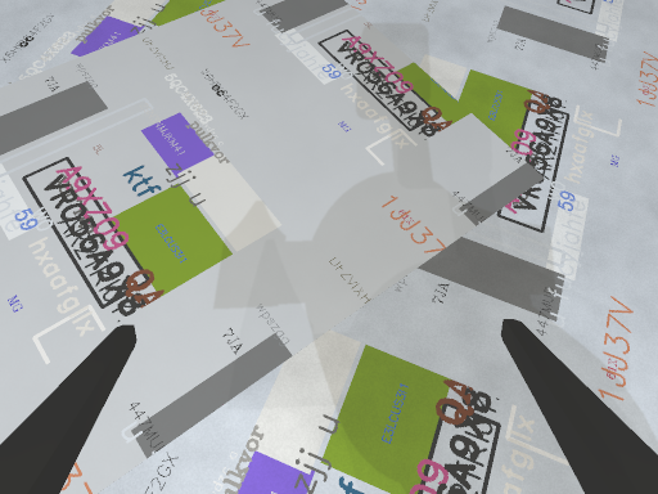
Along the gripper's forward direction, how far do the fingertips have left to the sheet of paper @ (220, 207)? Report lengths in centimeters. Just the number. 14.4
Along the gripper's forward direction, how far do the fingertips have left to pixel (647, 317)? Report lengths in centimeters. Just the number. 10.9
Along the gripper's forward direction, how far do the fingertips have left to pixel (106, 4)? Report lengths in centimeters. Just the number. 25.8
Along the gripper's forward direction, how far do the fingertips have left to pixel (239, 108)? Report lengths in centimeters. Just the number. 19.6
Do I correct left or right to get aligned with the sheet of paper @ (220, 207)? left
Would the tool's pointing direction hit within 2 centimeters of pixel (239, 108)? no
